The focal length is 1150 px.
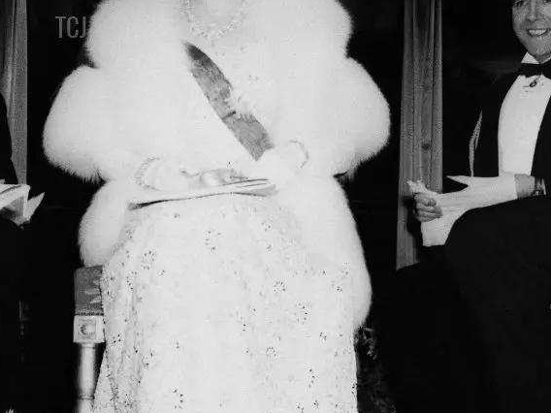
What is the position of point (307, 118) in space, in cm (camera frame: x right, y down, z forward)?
(9, -24, 314)

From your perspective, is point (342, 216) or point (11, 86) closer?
point (342, 216)

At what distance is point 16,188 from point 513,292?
4.47 ft

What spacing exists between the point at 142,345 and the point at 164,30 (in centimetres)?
90

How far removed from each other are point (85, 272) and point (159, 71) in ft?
2.02

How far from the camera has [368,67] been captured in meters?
5.76

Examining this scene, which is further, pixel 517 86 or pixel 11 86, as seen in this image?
pixel 11 86

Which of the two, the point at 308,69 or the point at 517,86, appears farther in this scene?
the point at 517,86

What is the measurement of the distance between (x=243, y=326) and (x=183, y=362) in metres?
0.19

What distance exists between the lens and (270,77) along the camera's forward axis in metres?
3.15

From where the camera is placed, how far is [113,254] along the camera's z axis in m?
3.05

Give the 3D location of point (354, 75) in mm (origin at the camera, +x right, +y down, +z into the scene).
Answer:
(223, -371, 3248)

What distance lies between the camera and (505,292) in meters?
3.00

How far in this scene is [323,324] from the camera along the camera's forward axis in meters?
3.01

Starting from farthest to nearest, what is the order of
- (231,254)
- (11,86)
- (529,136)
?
(11,86)
(529,136)
(231,254)

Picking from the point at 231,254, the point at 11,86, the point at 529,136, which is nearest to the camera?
the point at 231,254

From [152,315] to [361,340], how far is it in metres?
1.65

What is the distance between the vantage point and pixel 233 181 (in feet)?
9.52

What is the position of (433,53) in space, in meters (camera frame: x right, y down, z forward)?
(0.75, -0.72, 5.45)

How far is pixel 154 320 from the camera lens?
110 inches

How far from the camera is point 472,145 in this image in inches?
176

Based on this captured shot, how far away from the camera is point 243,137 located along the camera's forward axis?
307 centimetres

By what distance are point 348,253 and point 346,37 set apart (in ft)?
2.04
